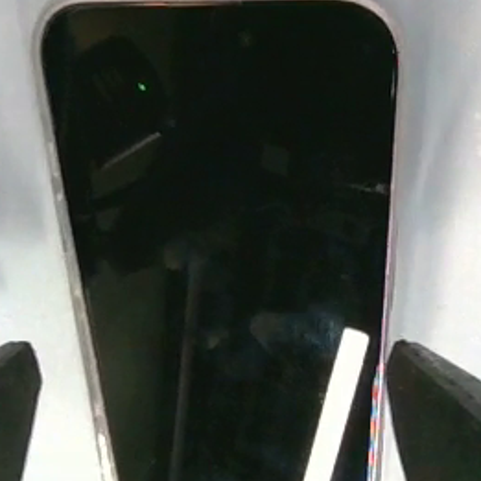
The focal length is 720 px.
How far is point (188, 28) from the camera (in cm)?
14.7
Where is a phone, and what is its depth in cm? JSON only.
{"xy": [227, 275], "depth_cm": 16.9}
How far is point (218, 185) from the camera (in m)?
0.160
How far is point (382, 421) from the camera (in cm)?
18.1
